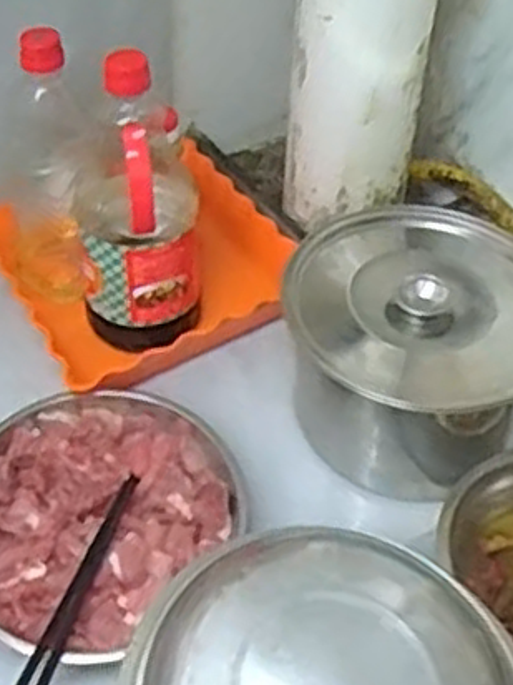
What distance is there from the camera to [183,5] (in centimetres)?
90.3

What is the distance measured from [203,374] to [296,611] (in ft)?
1.035

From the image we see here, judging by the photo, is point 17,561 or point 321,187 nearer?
point 17,561

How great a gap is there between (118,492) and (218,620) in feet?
0.630

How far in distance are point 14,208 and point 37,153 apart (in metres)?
0.078

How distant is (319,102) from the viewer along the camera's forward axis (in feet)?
2.695

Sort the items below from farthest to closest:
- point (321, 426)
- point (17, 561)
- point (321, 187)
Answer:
point (321, 187) → point (321, 426) → point (17, 561)

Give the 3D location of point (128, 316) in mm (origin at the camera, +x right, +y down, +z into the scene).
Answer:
(-107, -22, 826)

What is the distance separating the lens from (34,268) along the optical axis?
922mm

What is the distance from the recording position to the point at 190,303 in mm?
836

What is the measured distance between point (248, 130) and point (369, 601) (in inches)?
23.84

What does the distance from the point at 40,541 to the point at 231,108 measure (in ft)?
1.662

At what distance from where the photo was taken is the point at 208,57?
0.957 meters

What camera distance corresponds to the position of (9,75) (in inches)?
32.72

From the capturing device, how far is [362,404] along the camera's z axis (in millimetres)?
750

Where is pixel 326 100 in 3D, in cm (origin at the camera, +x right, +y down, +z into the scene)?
(5.8, -20.0, 81.3)

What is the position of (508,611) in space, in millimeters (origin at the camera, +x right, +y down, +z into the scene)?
(159, 168, 695)

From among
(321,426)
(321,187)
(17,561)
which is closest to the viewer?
(17,561)

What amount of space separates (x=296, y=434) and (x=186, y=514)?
0.119m

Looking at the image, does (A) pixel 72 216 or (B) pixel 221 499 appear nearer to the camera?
(B) pixel 221 499

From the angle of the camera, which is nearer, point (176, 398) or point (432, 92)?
point (176, 398)

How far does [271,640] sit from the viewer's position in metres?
0.574

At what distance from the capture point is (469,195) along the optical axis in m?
0.947
